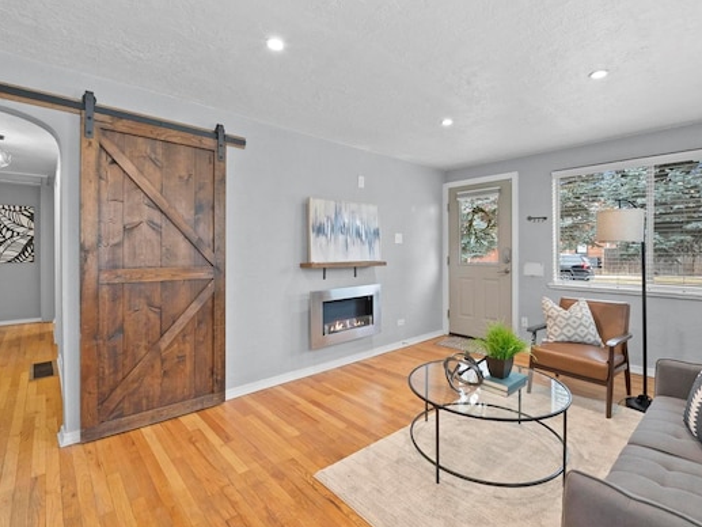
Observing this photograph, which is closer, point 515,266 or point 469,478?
point 469,478

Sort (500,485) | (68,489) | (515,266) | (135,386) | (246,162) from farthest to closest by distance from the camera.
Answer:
1. (515,266)
2. (246,162)
3. (135,386)
4. (68,489)
5. (500,485)

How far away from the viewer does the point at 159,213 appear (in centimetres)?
290

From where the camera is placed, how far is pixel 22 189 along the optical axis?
21.9 feet

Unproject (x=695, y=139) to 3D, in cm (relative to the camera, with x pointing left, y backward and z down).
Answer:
(-328, -318, -118)

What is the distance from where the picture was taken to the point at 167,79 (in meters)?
2.65

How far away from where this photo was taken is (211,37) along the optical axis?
2110 mm

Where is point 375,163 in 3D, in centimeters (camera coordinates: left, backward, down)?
(-32, -444, -124)

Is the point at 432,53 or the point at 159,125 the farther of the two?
the point at 159,125

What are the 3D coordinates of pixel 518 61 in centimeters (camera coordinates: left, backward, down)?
(-108, -223, -130)

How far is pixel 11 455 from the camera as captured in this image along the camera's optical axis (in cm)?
247

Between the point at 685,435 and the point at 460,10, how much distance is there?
2256 mm

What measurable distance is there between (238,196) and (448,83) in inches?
78.4

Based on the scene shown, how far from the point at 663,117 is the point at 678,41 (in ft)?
4.84

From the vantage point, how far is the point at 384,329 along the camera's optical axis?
4586 mm

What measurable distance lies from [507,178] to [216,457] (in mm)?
4341

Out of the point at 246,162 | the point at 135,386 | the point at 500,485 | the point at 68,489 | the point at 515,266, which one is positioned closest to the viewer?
the point at 500,485

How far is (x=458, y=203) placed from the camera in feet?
17.0

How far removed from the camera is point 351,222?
13.3 feet

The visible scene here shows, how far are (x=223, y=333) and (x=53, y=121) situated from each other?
6.21 ft

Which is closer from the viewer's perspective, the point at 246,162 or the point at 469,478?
the point at 469,478

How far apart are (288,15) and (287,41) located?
0.79 feet

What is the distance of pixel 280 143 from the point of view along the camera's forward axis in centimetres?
356
